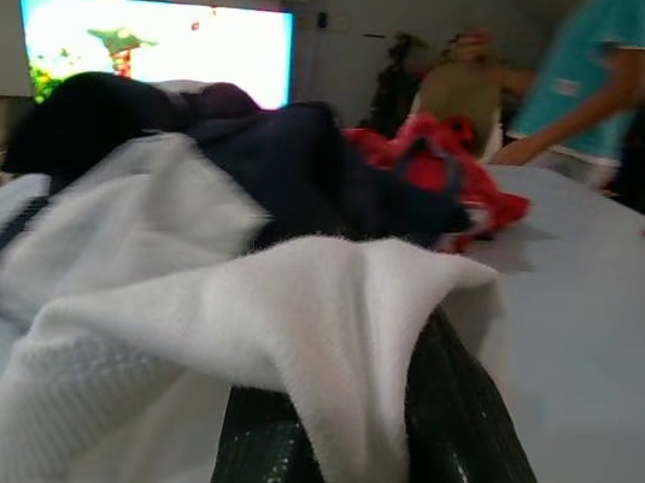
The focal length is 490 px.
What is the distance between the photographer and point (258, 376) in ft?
0.20

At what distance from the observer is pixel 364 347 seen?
6.4 cm

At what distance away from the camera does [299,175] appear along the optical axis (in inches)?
9.38

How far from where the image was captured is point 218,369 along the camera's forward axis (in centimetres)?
6.2

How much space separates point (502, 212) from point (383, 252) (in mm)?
428

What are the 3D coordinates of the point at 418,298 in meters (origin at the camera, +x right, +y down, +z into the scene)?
(0.014, 0.008, 0.070)

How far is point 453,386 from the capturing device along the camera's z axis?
0.202 ft

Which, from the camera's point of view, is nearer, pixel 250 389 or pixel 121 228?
pixel 250 389

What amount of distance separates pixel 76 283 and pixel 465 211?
0.30m

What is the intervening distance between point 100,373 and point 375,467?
0.151 feet

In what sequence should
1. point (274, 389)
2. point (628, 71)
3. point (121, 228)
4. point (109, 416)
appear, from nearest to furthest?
point (274, 389), point (109, 416), point (121, 228), point (628, 71)

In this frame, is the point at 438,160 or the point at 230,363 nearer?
the point at 230,363

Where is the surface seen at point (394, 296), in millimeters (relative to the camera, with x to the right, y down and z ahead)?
(10, 8, 69)

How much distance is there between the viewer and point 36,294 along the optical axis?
0.22 metres

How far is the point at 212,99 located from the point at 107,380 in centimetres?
29.5

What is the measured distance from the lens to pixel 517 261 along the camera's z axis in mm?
435

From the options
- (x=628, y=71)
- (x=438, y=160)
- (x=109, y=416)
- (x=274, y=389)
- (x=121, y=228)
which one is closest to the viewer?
(x=274, y=389)

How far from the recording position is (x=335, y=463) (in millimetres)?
56

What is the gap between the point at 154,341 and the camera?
0.07 m

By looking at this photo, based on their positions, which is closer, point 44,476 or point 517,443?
point 517,443

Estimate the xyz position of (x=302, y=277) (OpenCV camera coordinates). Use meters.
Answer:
(-0.003, 0.005, 0.069)
